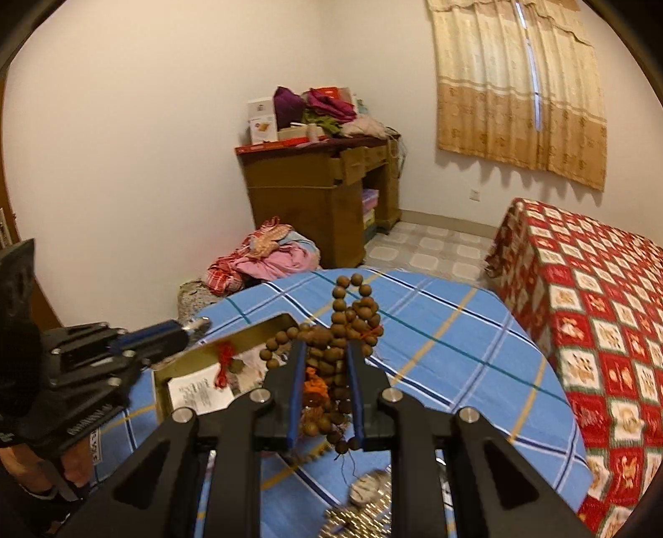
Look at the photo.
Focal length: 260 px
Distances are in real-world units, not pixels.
Operator: Point x=321, y=75 from point x=429, y=226, distance?
Robot: My estimate is 1.64 m.
Operator: How far off is point x=202, y=240 from whoever took this picture?
Robot: Roughly 1.23 m.
Operator: What's the depth to point x=429, y=226?
Robot: 2.16 m or so.
Operator: Camera-to-point x=345, y=74 range?
Robot: 1.77 m, roughly.
Operator: Is the separation between point x=321, y=75 and the camera under 0.7 m? Return a boolean.
Robot: False
Operator: Need depth of point x=317, y=126 from the camera.
Robot: I'd estimate 1.25 m.
Operator: How far is point x=202, y=240 located from point x=382, y=177?
Robot: That's roughly 1.30 m.
